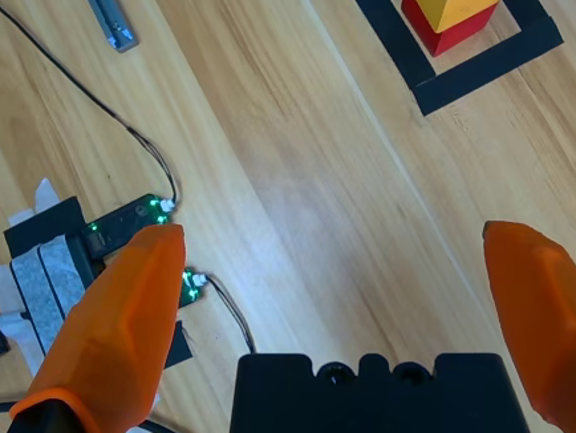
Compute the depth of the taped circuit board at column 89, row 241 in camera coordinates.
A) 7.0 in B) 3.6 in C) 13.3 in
C)
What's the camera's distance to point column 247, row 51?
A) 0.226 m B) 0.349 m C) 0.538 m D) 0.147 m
B)
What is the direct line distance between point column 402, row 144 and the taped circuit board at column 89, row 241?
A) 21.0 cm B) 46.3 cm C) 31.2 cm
A)
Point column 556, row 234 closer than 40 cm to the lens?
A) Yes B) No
A)
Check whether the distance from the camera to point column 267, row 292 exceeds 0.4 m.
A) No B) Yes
A)
